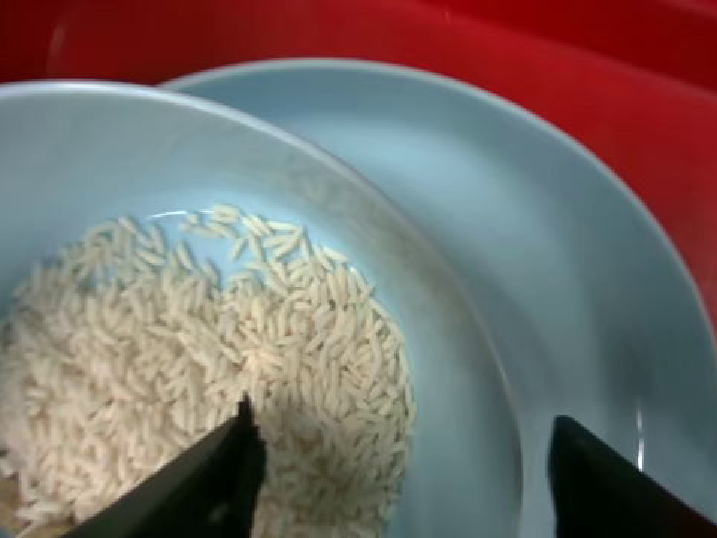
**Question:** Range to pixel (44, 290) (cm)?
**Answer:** 11 cm

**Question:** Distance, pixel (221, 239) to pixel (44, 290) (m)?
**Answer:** 0.04 m

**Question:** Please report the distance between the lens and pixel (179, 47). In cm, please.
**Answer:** 12 cm

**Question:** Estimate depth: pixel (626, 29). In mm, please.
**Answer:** 112 mm

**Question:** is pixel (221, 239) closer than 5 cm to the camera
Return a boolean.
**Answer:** false

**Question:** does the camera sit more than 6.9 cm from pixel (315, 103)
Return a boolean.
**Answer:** true

